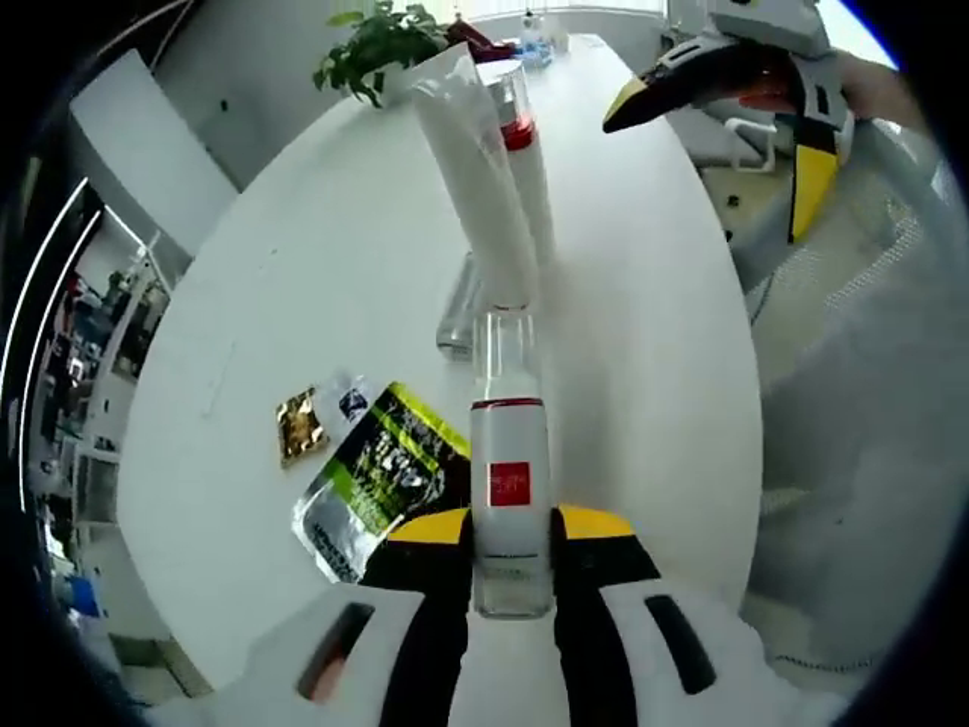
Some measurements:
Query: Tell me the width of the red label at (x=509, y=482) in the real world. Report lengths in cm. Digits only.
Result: 1.4
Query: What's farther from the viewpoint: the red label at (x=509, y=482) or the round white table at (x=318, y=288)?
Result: round white table
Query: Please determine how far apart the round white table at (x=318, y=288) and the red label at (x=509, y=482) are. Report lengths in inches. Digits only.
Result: 12.9
